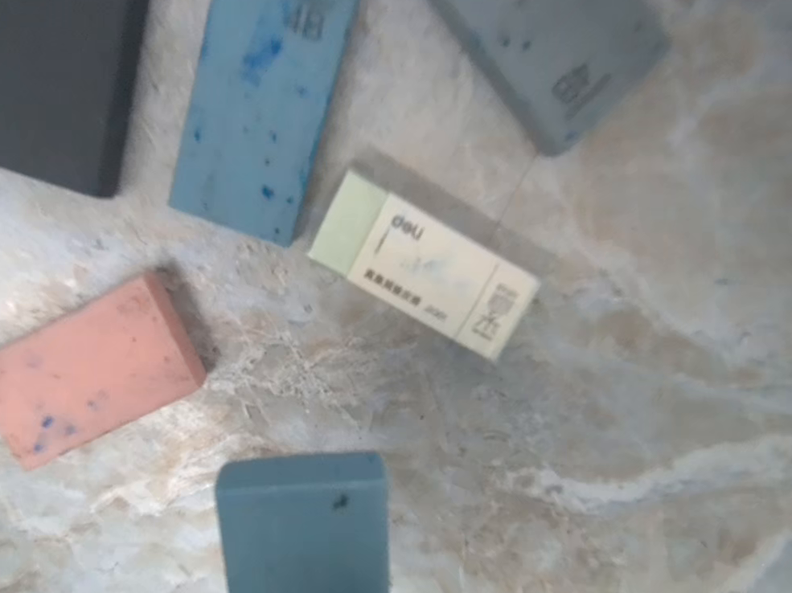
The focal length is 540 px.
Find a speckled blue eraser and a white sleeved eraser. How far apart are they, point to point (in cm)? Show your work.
Speckled blue eraser: at (263, 91), depth ≈ 9.8 cm
White sleeved eraser: at (421, 265), depth ≈ 10.2 cm
Gap across the image ≈ 4.1 cm
Depth gap = 10.2 - 9.8 = 0.4 cm
Distance = sqrt(gap across the image^2 + depth gap^2) = sqrt(4.1^2 + 0.4^2) = 4.1 cm
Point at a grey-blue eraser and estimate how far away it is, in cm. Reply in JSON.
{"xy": [534, 10], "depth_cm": 9.4}
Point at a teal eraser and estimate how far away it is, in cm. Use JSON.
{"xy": [301, 566], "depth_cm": 7.9}
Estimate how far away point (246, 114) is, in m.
0.10
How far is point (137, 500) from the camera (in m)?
0.13
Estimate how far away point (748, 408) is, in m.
0.12
